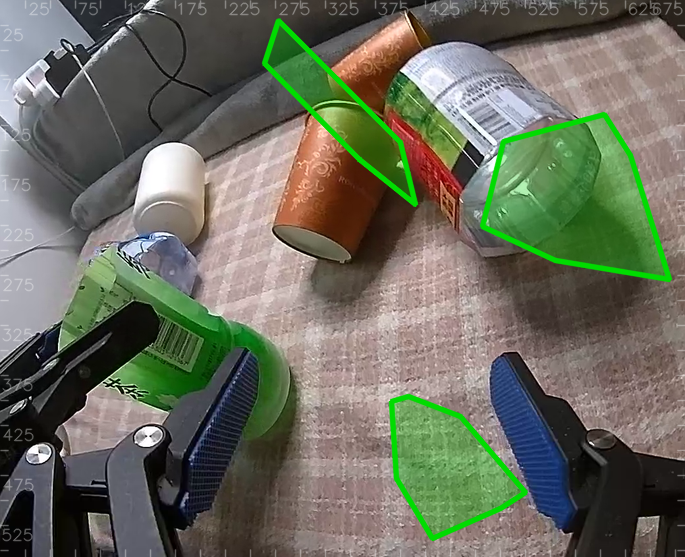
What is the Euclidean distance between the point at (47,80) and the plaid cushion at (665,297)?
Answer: 0.71 m
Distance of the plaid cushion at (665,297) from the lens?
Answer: 0.14 m
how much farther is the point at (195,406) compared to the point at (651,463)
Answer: 0.03 m
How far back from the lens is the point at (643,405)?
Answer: 0.13 m
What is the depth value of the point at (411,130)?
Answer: 0.19 m
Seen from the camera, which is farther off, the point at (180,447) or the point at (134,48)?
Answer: the point at (134,48)
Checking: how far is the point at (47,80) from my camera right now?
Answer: 0.42 m
